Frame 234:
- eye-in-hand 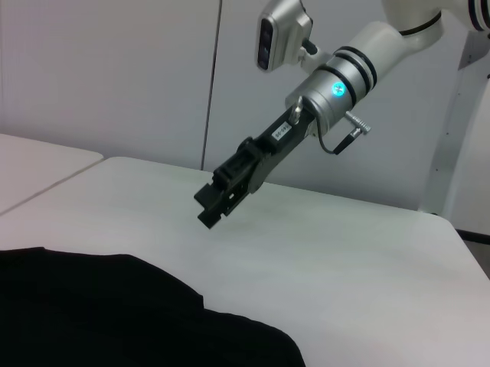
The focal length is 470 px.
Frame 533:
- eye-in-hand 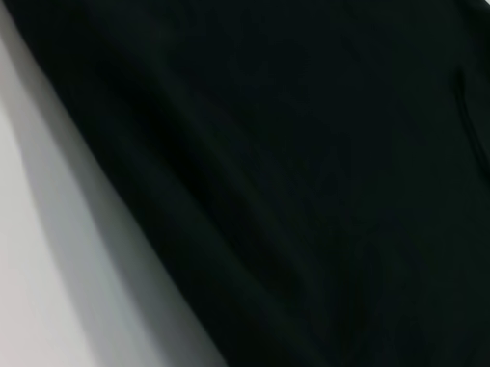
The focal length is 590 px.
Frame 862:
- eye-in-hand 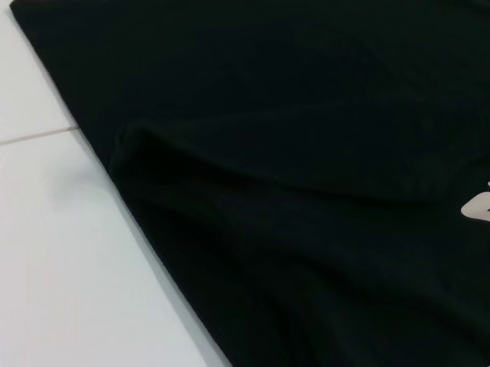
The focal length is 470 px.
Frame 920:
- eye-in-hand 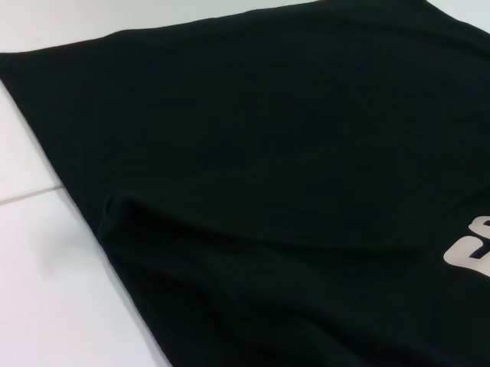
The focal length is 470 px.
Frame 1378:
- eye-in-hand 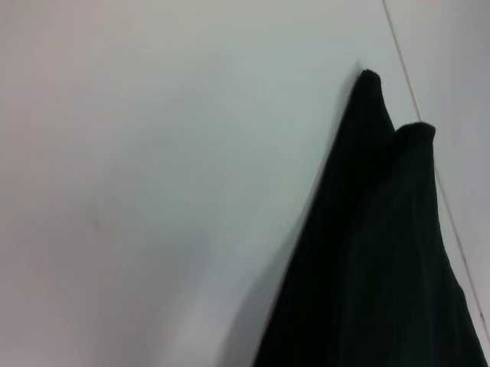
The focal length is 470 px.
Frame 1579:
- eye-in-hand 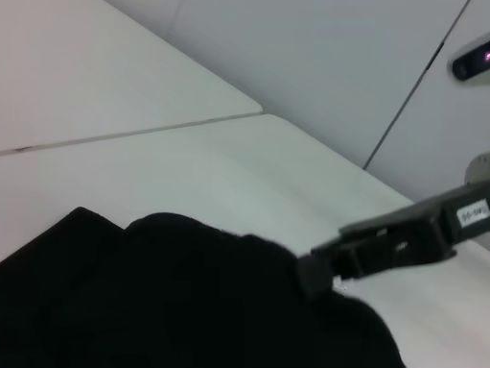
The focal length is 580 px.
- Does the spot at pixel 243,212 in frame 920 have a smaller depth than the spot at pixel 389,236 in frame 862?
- no
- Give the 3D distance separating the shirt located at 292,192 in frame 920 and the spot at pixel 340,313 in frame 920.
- 9.9cm
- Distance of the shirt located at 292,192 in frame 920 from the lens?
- 31.5cm
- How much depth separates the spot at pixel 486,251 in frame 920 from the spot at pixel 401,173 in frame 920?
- 5.5cm
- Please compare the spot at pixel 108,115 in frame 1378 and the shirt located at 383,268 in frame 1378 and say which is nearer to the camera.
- the spot at pixel 108,115 in frame 1378
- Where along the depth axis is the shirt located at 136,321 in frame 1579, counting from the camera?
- 33.1cm
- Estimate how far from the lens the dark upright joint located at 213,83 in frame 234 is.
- 79.2cm
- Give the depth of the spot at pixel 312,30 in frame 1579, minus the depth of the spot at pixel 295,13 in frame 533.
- 44.1cm
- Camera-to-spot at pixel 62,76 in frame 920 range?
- 38.5cm
